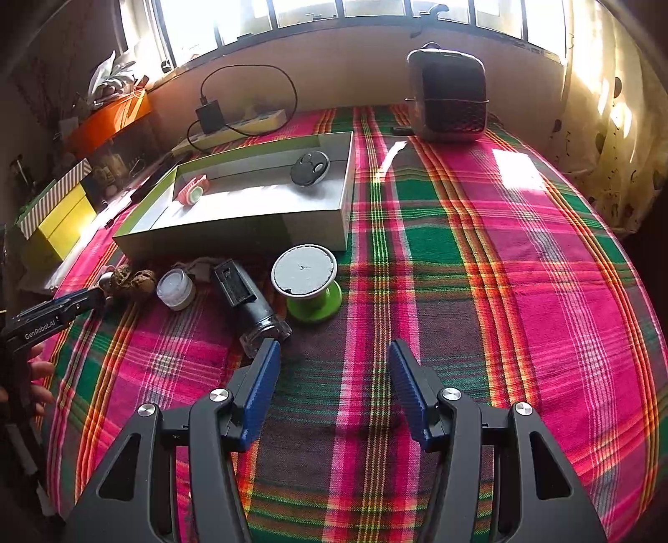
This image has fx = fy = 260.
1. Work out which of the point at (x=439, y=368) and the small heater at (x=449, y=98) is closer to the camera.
The point at (x=439, y=368)
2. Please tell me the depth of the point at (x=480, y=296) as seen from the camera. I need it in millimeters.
Roughly 137 mm
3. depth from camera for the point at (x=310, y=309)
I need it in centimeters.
Roughly 13.9 cm
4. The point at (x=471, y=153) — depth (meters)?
Roughly 0.263 m
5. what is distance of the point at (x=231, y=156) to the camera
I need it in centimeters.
Roughly 26.9 cm
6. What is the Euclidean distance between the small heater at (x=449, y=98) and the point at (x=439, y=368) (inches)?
Roughly 12.1 in
